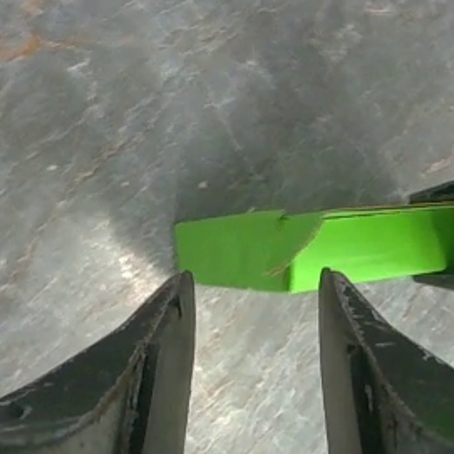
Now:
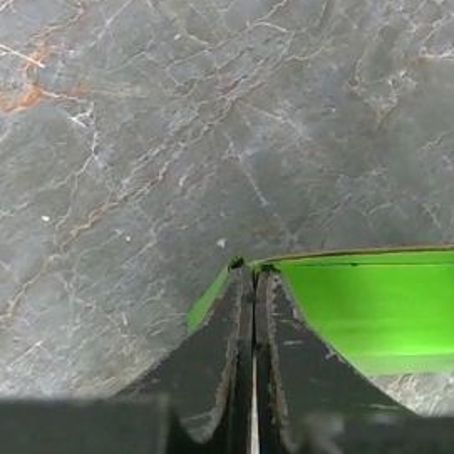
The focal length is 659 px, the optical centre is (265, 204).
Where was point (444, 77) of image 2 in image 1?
[382, 31]
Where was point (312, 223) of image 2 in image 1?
[274, 165]
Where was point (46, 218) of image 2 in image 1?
[52, 167]
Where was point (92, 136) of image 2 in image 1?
[91, 86]
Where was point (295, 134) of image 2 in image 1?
[264, 84]
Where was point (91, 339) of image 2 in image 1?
[98, 273]
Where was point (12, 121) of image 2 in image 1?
[14, 71]
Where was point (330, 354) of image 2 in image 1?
on the gripper
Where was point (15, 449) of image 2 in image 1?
on the gripper
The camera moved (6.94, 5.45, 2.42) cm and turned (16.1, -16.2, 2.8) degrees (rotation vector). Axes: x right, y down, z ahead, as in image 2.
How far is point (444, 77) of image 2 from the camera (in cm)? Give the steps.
Same point in image 1: (382, 31)
Lens distortion: small
With the camera's turn undone = (382, 31) rotated by (-16.1, 16.2, -2.8) degrees = (578, 204)
Disparity in x = 578 - 444 = 134 px
Pixels from centre = 578 - 265 = 313 px
Depth = (focal length * move right - pixels from centre * move ahead) / disparity = (659 * 6.94 - 313 * 2.42) / 134 = (4573.46 - 757.46) / 134 = 3816 / 134 = 28.5 cm
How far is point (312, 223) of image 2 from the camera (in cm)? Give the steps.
Same point in image 1: (274, 165)
Lens distortion: small
With the camera's turn undone = (274, 165) rotated by (-16.1, 16.2, -2.8) degrees = (473, 351)
Disparity in x = 473 - 312 = 161 px
Pixels from centre = 473 - 265 = 208 px
Depth = (focal length * move right - pixels from centre * move ahead) / disparity = (659 * 6.94 - 208 * 2.42) / 161 = (4573.46 - 503.36) / 161 = 4070.1 / 161 = 25.3 cm
